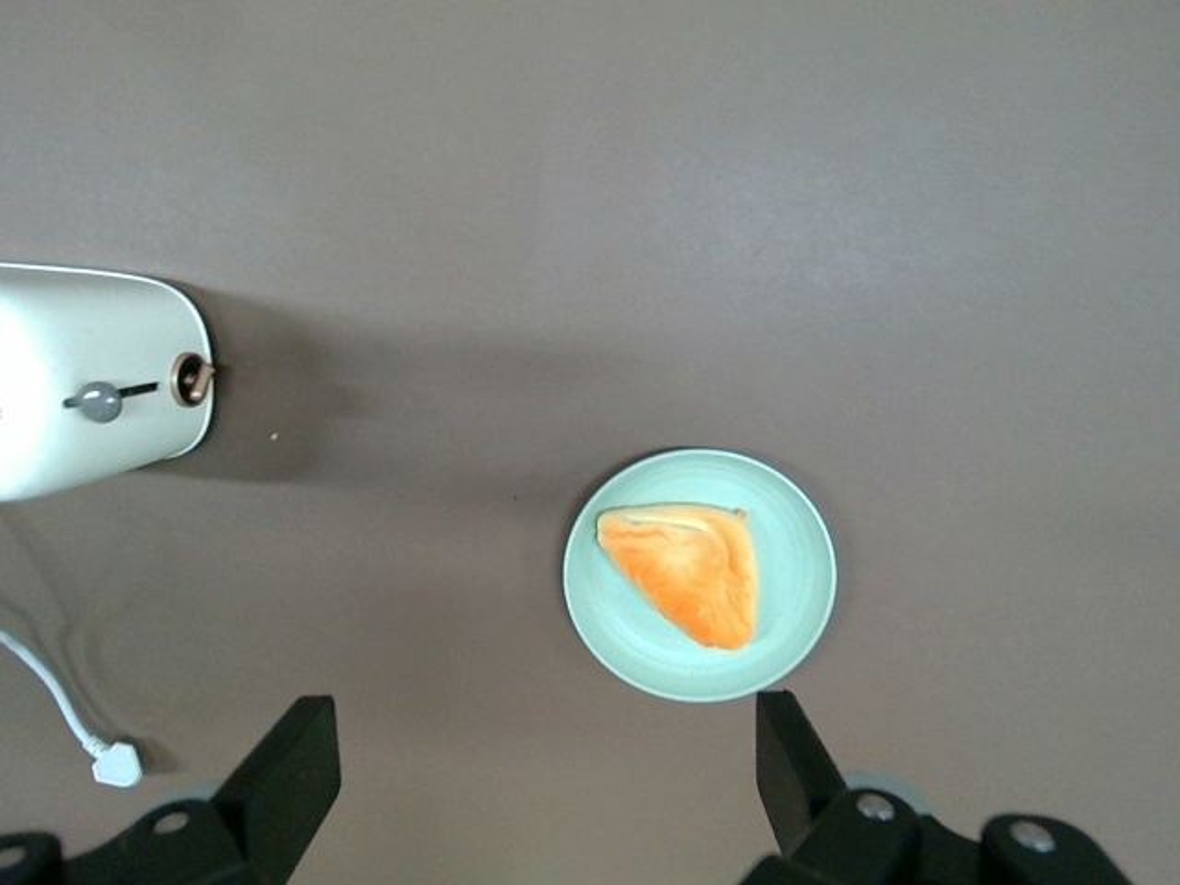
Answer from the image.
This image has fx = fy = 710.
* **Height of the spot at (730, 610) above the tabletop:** 3 centimeters
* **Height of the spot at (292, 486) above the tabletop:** 0 centimeters
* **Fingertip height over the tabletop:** 38 centimeters
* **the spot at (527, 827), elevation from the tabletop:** 0 centimeters
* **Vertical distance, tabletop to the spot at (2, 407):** 16 centimeters
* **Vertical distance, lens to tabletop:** 52 centimeters
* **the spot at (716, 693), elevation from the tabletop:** 2 centimeters
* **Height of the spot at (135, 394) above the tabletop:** 10 centimeters
